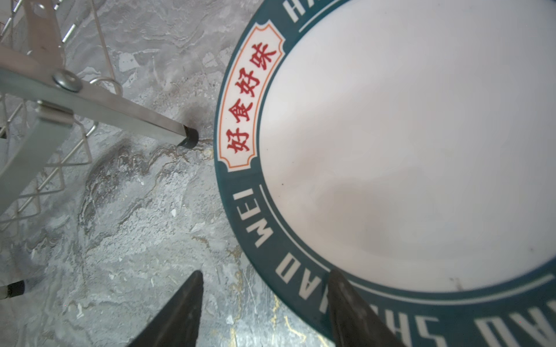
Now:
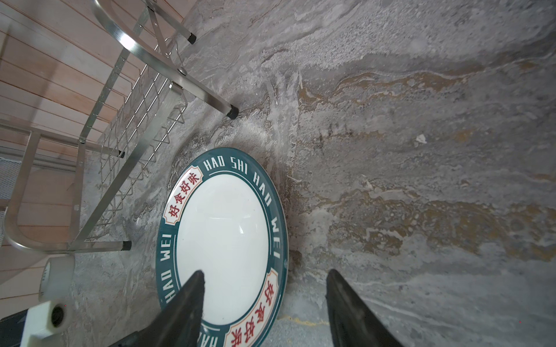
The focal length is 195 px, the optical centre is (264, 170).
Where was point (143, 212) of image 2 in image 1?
[41, 243]
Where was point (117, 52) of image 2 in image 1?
out of view
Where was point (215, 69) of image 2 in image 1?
[160, 41]
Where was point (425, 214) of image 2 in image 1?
out of view
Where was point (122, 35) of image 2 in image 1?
out of view
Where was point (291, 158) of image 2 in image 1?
hidden
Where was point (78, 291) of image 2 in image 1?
out of view
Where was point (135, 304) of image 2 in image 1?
out of view
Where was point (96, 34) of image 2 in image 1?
out of view
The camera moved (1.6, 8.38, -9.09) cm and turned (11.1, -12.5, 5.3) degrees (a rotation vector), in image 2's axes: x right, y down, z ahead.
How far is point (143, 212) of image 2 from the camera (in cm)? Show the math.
Match in image 1: (41, 243)
Lens distortion: small
Without the rotation = (41, 243) rotated by (-11.1, 12.5, -5.3) degrees = (114, 288)
Parallax in y = 288 - 212 = 76 px
Pixels from centre = 288 - 170 = 118 px
Depth = (focal length · move down - pixels from centre · move ahead) / parallax = (195 · 8.38 - 118 · (-9.09)) / 76 = (1634.1 - (-1072.62)) / 76 = 2706.72 / 76 = 35.6 cm
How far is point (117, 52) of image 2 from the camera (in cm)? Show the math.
Match in image 1: out of view, so can't triangulate
Depth by eye ≈ 48.9 cm
